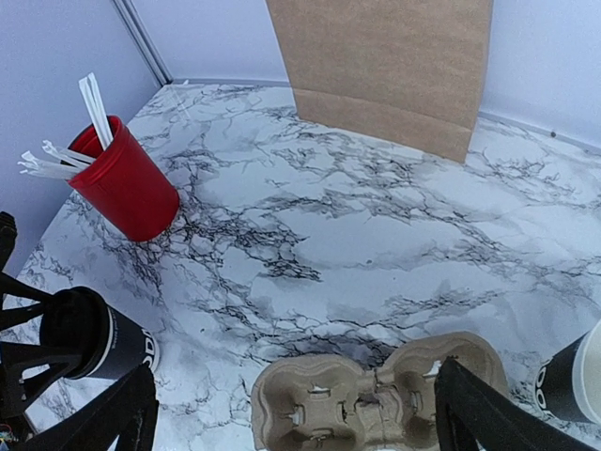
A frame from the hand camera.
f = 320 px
Which side edge of the image is the red holder at (124, 185) not close to, left or right? Answer in JSON.
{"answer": "right"}

If the robot shifts sideways to the camera's right, does it go away from or toward the red holder at (124, 185)? Answer in JSON.
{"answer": "away from"}

